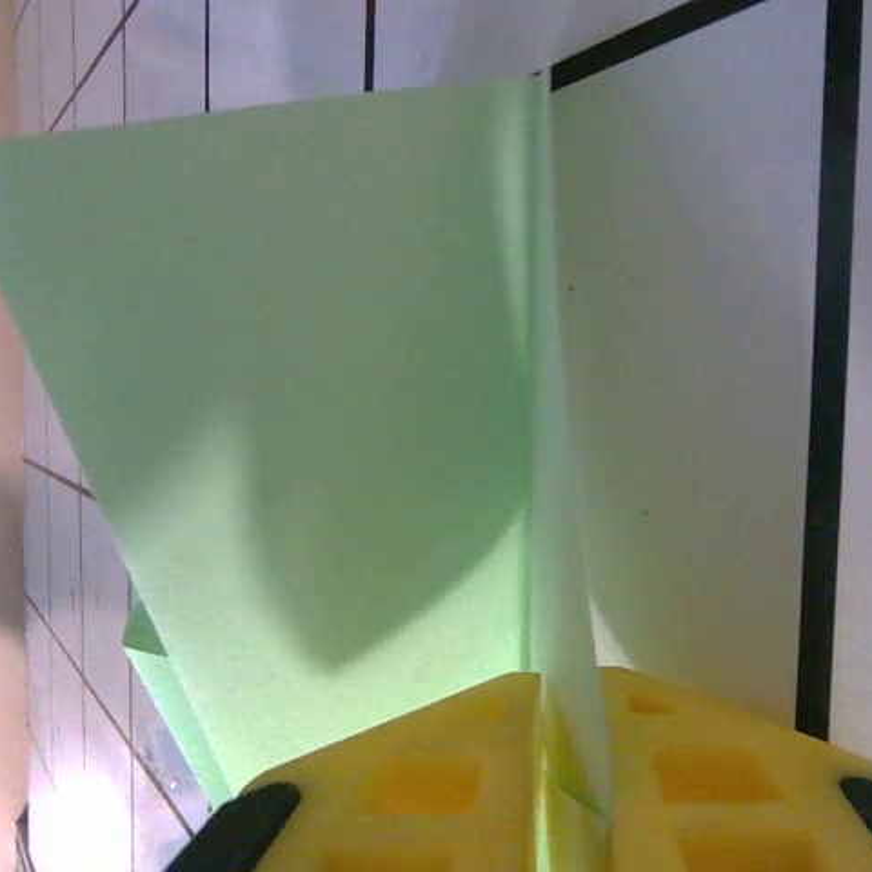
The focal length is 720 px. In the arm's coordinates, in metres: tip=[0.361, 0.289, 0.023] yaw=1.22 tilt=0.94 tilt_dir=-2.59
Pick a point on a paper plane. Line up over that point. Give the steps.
Paper plane: pixel (329, 364)
Where the gripper would land: (616, 692)
Error right in the image ≈ -0.027 m
Error up in the image ≈ 0.047 m
Image right, in the arm's axes = (cos(yaw), sin(yaw)) = (cos(1.22), sin(1.22)) = (0.344, 0.939)
Image up, in the arm's axes = (-sin(yaw), cos(yaw)) = (-0.939, 0.344)
Move = error right · image right + error up · image up = -0.027 · (0.344, 0.939) + 0.047 · (-0.939, 0.344) = (-0.053, -0.009) m
New position = tip + move = (0.361, 0.289) + (-0.053, -0.009) = (0.308, 0.280) m
Length of the move = √((-0.053)² + (-0.009)²) = 0.054 m
Already lined up (within 0.02 m)? 0.054 ≥ 0.02, so no
